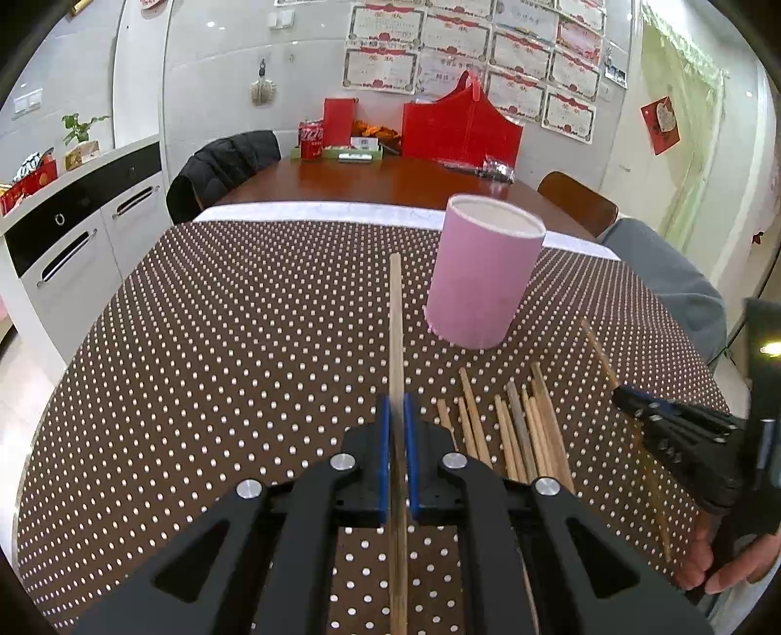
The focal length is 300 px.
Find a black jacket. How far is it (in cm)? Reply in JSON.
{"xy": [218, 168], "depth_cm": 57.3}
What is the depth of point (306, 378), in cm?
20.6
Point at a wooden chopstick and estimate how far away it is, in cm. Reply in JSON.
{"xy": [478, 431], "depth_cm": 18.5}
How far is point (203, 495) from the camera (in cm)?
13.0
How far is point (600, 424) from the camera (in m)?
0.197
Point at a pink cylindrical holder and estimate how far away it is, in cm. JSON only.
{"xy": [489, 250], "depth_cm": 19.0}
